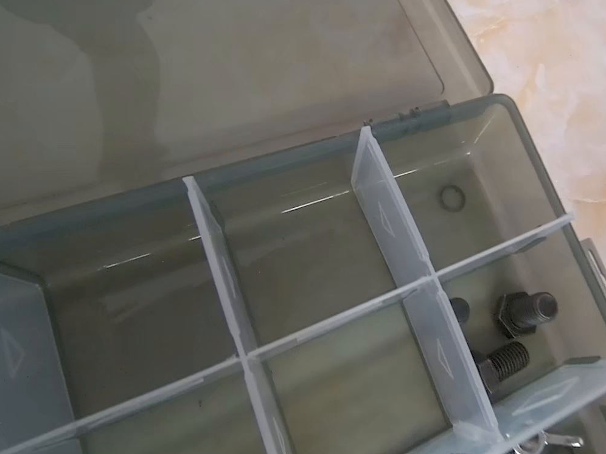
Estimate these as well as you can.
Query: How far is the spot at (73, 177) from me, looking through this camera? Roughly is fine. Spell it out.
Result: twenty-two centimetres
Query: Can you tell how far the spot at (410, 126) is from the camera? Roughly is fine. Spell it out.
Result: eighteen centimetres
Query: Tell me the distance between the spot at (410, 126) and the spot at (546, 51). Roughly is fine. Spell it out.
Result: fifteen centimetres
